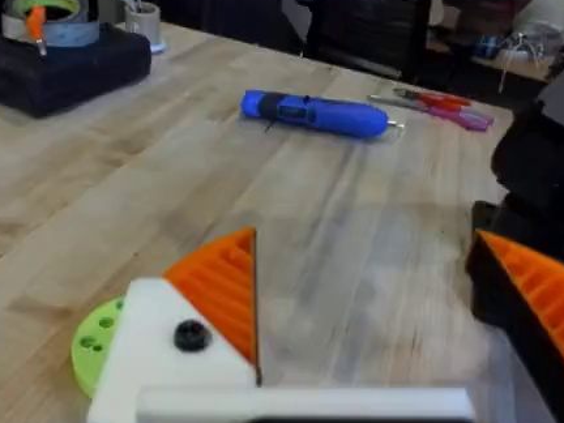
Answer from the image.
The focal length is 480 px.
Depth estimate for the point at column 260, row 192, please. Approx. 52.4cm.
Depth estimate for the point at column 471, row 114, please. Approx. 80.1cm.
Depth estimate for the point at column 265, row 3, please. Approx. 180.1cm.
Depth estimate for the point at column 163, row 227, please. Approx. 44.5cm.
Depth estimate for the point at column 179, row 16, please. Approx. 168.7cm.
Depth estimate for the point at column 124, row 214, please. Approx. 45.0cm.
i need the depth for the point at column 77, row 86 Approx. 60.6cm.
